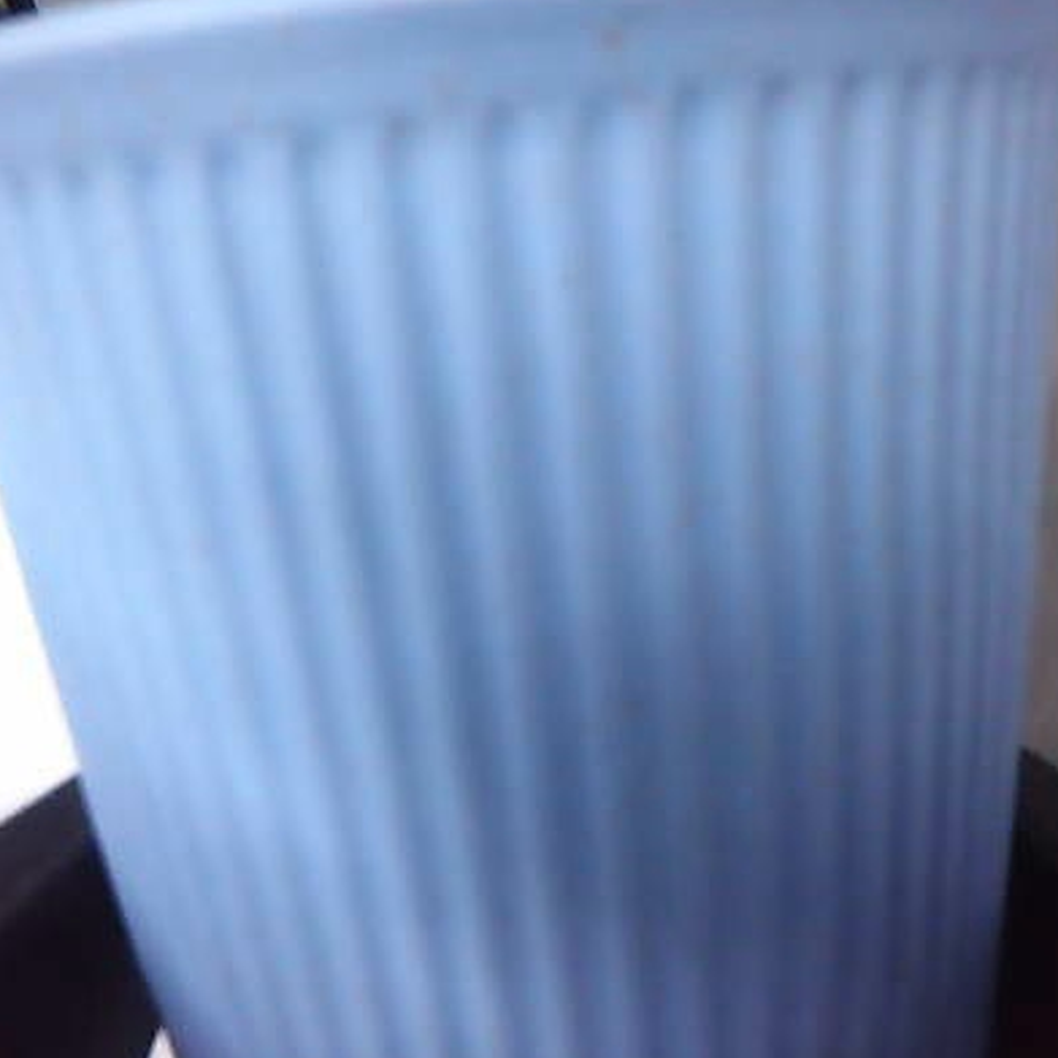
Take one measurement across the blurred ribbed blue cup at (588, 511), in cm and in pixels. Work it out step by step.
Actual size: about 6.3 cm
Edges: (9, 511), (1035, 511)
Size in pixels = 1035 - 9 = 1026 px
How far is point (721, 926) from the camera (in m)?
0.073
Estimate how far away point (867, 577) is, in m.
0.069
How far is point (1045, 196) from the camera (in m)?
0.071
